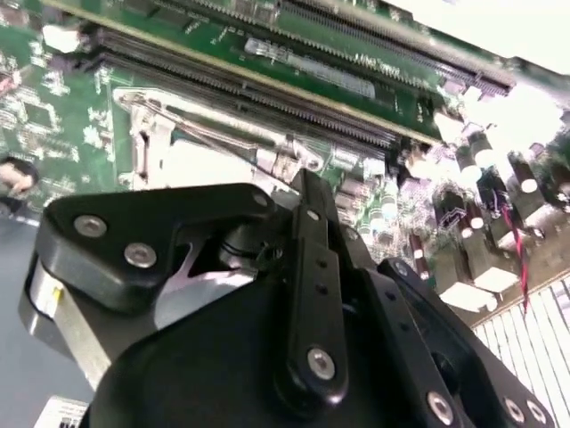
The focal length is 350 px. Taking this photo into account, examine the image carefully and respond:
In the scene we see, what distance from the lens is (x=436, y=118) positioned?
12.9 cm

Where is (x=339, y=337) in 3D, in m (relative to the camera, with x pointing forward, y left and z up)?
(0.071, -0.011, -0.025)

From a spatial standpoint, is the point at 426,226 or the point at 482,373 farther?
the point at 426,226

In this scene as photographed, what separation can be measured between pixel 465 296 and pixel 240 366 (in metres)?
0.164

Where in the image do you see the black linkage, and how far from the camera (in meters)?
(312,294), 0.078 meters

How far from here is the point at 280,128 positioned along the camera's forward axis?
162 mm

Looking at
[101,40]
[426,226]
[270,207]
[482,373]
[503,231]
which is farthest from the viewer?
[426,226]

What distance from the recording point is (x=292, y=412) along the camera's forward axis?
0.197ft

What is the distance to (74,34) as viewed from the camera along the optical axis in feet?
0.424

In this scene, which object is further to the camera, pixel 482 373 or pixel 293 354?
pixel 482 373

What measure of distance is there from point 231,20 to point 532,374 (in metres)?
0.192

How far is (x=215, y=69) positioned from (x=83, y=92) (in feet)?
0.235

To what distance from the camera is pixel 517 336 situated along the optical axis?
167mm

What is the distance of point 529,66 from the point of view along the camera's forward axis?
65 millimetres

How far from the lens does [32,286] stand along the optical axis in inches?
3.08

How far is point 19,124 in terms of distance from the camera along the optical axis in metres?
0.188

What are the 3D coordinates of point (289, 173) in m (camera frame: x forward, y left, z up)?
(0.180, -0.003, 0.019)

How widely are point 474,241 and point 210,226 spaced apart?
155mm
